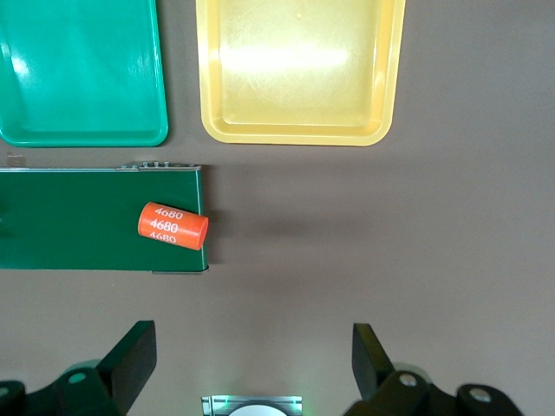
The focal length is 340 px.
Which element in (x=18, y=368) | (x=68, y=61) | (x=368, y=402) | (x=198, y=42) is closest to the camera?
(x=368, y=402)

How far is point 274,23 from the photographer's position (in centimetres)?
45.1

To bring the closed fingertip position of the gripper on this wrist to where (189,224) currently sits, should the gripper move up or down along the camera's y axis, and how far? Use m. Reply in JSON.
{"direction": "up", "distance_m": 0.038}

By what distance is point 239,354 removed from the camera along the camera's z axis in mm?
623

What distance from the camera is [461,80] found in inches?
18.42

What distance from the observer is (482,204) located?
522 mm

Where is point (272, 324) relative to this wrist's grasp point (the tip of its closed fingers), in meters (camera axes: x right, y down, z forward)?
(-0.002, 0.147, 0.436)

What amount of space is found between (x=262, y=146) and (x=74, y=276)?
1.321 feet

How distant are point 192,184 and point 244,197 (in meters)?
0.095

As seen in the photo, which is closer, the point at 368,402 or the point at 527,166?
the point at 368,402

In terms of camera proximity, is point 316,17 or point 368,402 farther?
point 316,17

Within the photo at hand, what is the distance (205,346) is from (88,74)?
0.488m

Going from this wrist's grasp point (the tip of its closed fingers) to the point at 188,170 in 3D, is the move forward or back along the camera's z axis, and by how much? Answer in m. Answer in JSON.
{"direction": "forward", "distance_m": 0.290}

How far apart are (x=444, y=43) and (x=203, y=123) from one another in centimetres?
34.9

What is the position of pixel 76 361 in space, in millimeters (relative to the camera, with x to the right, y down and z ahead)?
(-390, 293, 638)

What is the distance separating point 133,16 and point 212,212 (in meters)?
0.295

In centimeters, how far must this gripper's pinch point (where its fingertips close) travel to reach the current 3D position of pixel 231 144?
37.9

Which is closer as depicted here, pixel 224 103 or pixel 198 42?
pixel 198 42

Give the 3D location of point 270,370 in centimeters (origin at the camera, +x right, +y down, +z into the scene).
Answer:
(-1.6, 30.5, 63.2)

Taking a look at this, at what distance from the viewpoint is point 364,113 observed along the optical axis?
0.485 meters

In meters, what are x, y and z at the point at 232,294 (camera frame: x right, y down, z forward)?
(-0.081, 0.148, 0.583)

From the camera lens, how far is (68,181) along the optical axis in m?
0.460

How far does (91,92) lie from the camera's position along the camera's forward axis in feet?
1.591

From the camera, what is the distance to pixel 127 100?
48.6 centimetres

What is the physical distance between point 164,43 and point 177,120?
105mm

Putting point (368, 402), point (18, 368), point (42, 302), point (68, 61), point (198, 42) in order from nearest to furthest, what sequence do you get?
point (368, 402) < point (198, 42) < point (68, 61) < point (42, 302) < point (18, 368)

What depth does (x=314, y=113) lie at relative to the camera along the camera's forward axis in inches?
19.21
